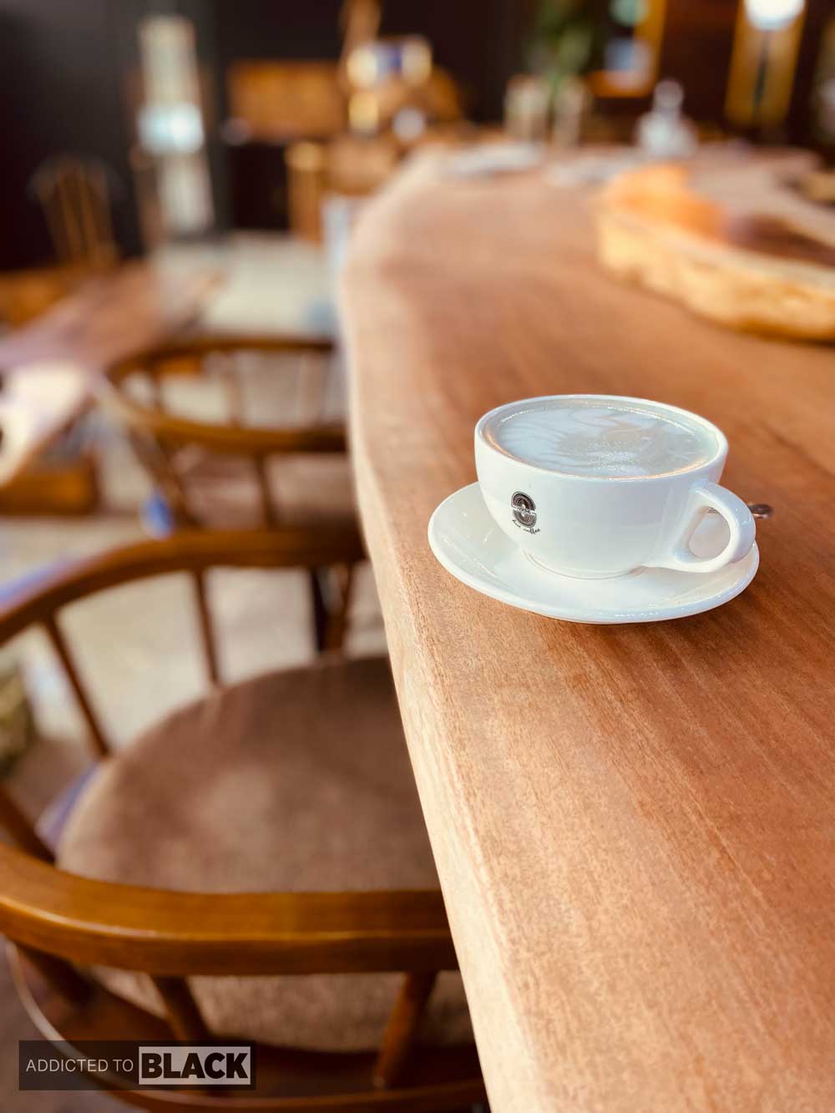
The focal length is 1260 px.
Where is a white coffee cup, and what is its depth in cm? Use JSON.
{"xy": [607, 492], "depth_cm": 60.2}
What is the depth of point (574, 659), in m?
0.62
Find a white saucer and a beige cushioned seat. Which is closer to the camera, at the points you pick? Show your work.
White saucer: at (567, 592), depth: about 63.8 cm
Beige cushioned seat: at (272, 834), depth: about 92.3 cm
Comparison: 63.8 < 92.3
Closer: white saucer
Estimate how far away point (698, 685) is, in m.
0.60
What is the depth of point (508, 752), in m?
0.57
